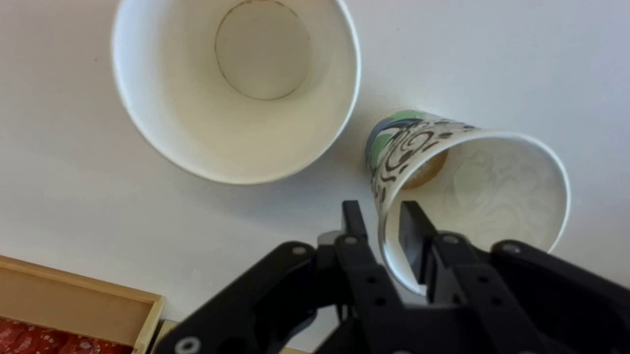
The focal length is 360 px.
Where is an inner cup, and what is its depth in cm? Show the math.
Pixel: (261, 41)
Endpoints: (215, 49), (310, 49)
Apparent span = 310 - 215 = 95 px
Real span ≈ 6.0 cm
Depth = focal length * real span / apparent span = 360 * 6.0 / 95 = 22.7 cm
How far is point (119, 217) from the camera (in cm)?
27.7
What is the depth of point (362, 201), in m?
0.283
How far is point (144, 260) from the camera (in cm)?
29.4
